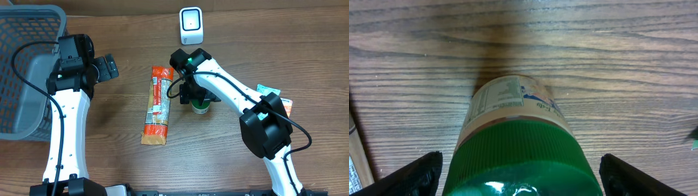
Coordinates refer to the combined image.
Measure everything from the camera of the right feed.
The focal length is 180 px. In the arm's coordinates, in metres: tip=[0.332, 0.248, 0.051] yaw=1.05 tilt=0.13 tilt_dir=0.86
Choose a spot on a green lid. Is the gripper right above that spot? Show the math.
Green lid: pixel (521, 164)
Where the gripper would land: (513, 110)
Error right in the picture ≈ -0.003 m
Error up in the picture ≈ 0.024 m (measured parallel to the ground, though from here the point appears below the landing spot)
Picture right, in the arm's axes = (cos(yaw), sin(yaw)) = (cos(1.05), sin(1.05)) = (0.498, 0.867)
Picture up, in the arm's axes = (-sin(yaw), cos(yaw)) = (-0.867, 0.498)
Move = error right * picture right + error up * picture up = -0.003 * (0.498, 0.867) + 0.024 * (-0.867, 0.498) = (-0.022, 0.009) m
Target = tip + move = (0.332, 0.248) + (-0.022, 0.009) = (0.310, 0.257) m
Distance to move = sqrt((-0.022)^2 + 0.009^2) = 0.024 m
Lined up (within 0.02 m)? 0.024 >= 0.02, so no
